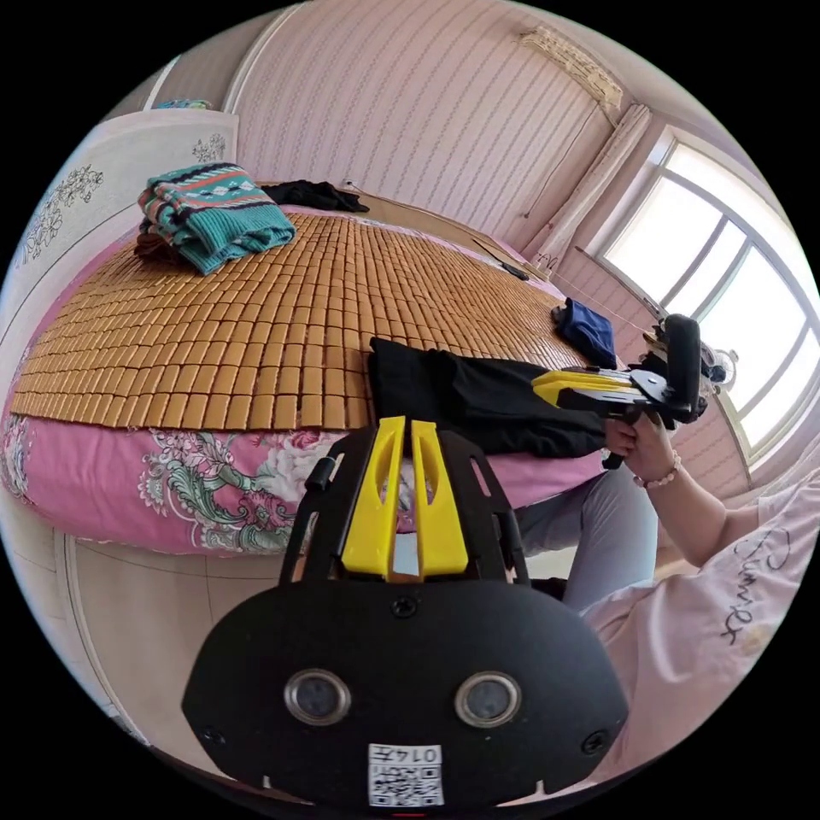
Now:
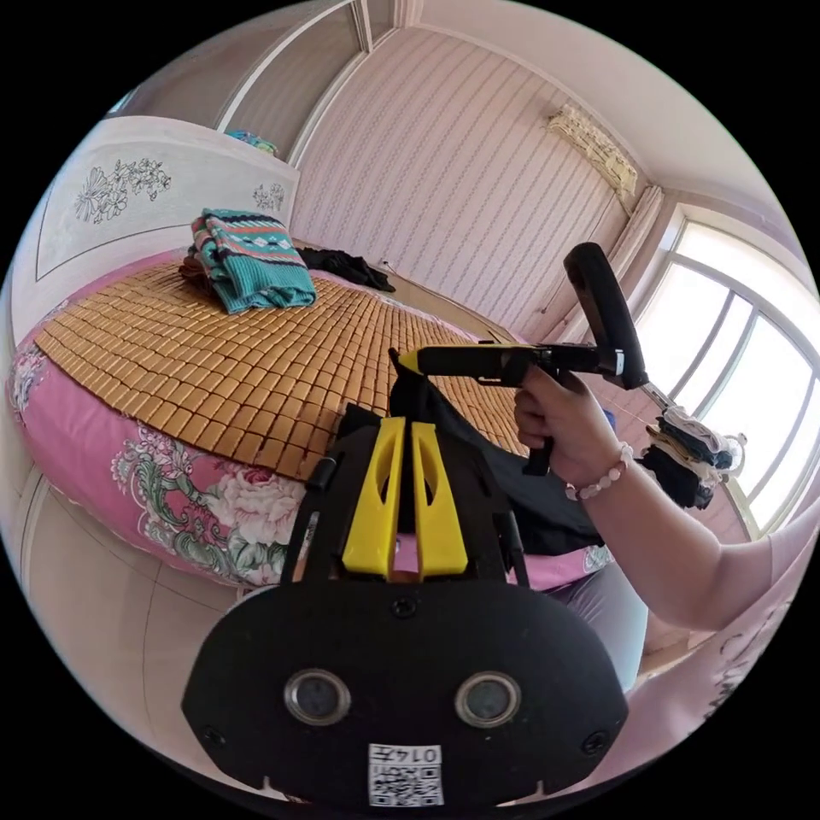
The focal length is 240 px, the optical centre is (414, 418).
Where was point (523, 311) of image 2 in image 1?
[504, 216]
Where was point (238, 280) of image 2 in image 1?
[208, 236]
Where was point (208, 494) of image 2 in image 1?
[261, 476]
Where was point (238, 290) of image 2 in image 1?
[210, 247]
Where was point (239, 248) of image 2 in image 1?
[200, 203]
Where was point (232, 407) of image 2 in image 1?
[250, 374]
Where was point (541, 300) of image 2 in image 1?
[523, 204]
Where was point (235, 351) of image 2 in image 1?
[228, 312]
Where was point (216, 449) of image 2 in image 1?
[250, 425]
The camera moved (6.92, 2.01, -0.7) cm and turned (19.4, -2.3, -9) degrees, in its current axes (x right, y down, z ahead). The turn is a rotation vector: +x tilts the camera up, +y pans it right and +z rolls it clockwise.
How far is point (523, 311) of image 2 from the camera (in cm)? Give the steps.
Same point in image 1: (504, 216)
Lens distortion: too large to triangulate
Depth by eye ~ 243.0 cm
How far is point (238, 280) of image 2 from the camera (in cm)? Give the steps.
Same point in image 1: (208, 236)
Lens distortion: too large to triangulate
Depth by eye ~ 43.8 cm
